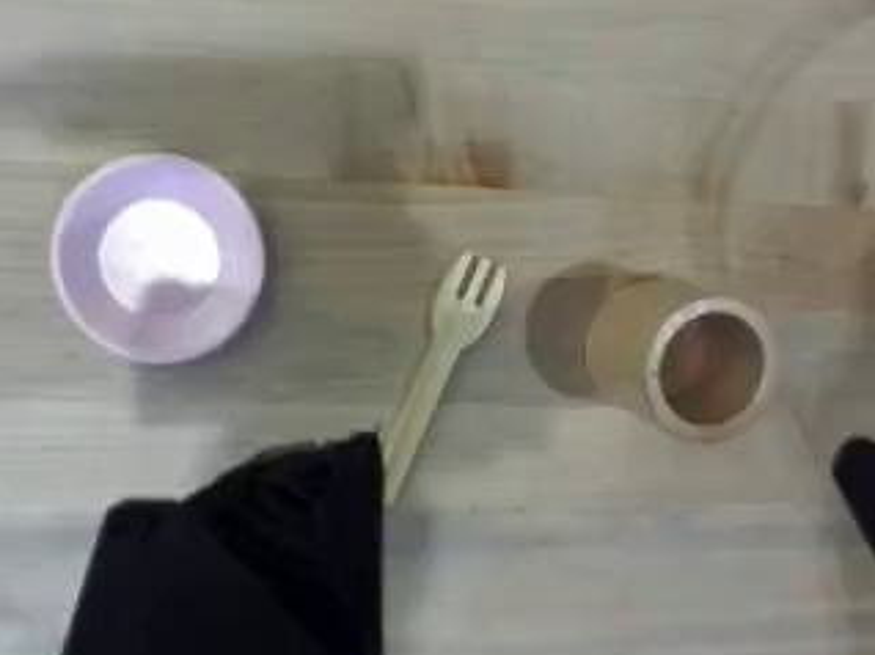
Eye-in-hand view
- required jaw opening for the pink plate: 79mm
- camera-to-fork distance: 420mm
